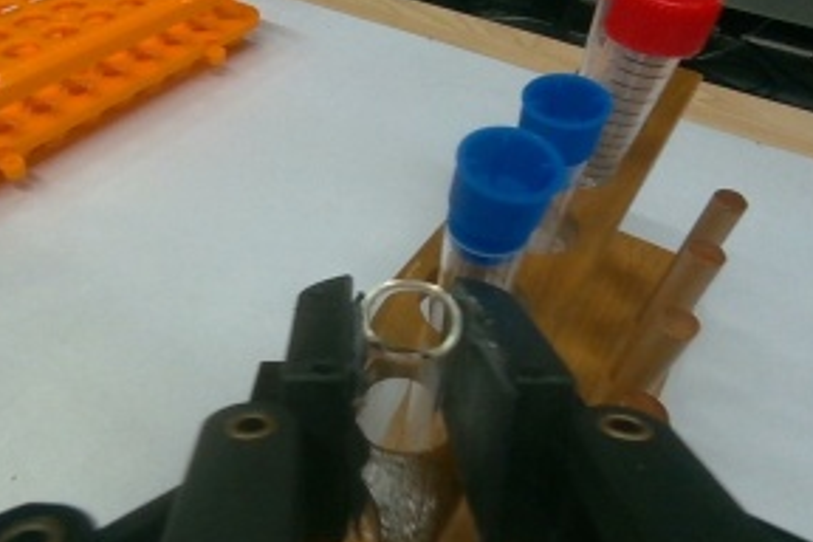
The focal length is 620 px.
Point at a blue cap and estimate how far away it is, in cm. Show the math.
Location: (509, 176)
Endpoints: (452, 182), (549, 200)
Size in pixels = sqrt((549 - 452)^2 + (200 - 182)^2) = 99 px
True size: about 1.4 cm
Distance = focal length * true size / size in pixels = 620 * 1.4 / 99 = 8.8 cm
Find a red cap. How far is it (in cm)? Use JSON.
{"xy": [667, 4], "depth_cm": 12.2}
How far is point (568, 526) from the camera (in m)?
0.072
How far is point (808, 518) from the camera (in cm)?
18.5
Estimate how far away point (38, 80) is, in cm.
27.2
